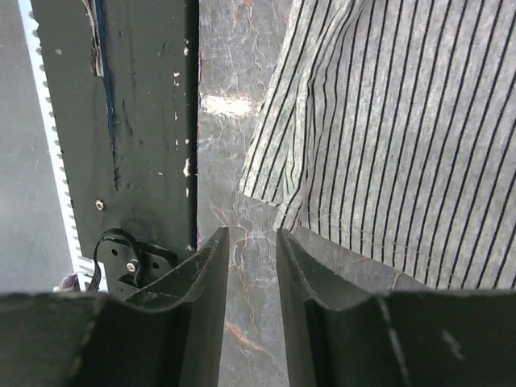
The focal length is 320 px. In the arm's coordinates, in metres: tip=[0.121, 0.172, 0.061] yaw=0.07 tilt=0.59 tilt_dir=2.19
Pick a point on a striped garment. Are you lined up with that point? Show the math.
Striped garment: at (382, 151)
Going straight down, the gripper lands at: (277, 203)
Gap right in the picture ~ 0.055 m
Gap up in the picture ~ 0.034 m
Picture right, in the arm's axes = (cos(yaw), sin(yaw)) = (cos(0.07), sin(0.07)) = (0.998, 0.070)
Picture up, in the arm's axes = (-sin(yaw), cos(yaw)) = (-0.070, 0.998)
Move = gap right * picture right + gap up * picture up = 0.055 * (0.998, 0.070) + 0.034 * (-0.070, 0.998) = (0.053, 0.038) m
New position = tip + move = (0.121, 0.172) + (0.053, 0.038) = (0.174, 0.210) m
Distance to move = sqrt(0.053**2 + 0.038**2) = 0.065 m
Lined up (within 0.02 m)? 0.065 >= 0.02, so no
